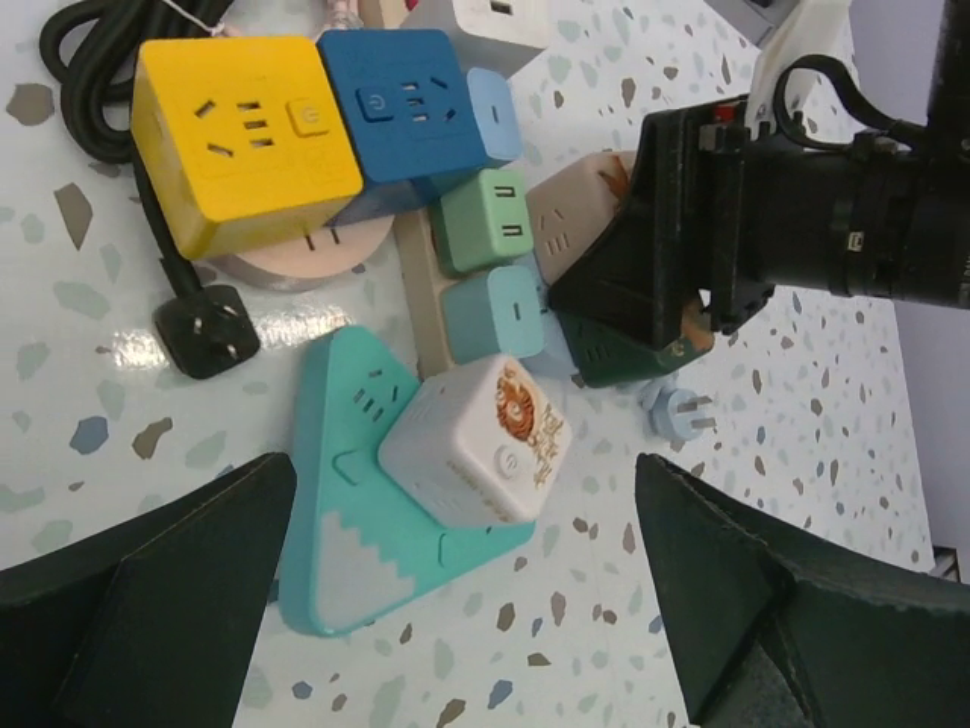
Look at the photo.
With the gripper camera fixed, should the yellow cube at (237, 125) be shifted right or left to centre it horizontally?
right
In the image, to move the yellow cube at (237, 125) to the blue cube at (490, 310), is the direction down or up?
down
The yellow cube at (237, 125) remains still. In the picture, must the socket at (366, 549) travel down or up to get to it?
up
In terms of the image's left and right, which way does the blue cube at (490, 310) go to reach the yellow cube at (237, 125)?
left
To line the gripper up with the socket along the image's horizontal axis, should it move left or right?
left
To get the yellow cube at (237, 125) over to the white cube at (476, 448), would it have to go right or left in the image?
right
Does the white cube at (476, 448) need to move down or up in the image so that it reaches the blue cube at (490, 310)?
up
